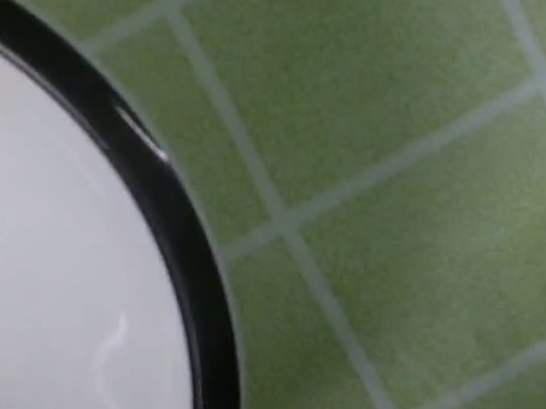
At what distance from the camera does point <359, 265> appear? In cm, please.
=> Approximately 17.5 cm.
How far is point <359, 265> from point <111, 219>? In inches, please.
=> I'd say 2.1 in.
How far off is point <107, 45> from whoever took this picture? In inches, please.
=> Roughly 6.7 in from the viewpoint.
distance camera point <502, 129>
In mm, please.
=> Approximately 172 mm.
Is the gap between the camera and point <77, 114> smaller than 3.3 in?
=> No
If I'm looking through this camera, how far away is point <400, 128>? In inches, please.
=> It's about 6.8 in away.
